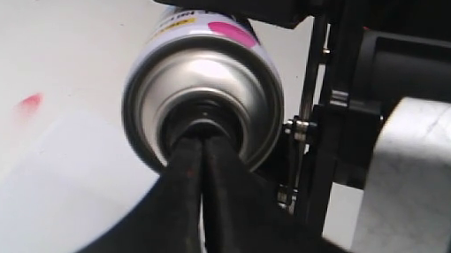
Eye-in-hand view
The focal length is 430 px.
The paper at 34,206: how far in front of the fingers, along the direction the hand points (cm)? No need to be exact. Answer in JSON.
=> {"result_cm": 15}
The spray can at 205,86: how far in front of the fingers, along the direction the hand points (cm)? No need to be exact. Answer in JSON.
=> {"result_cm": 3}
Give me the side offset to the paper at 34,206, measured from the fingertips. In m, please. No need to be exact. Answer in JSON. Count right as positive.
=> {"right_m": -0.11}
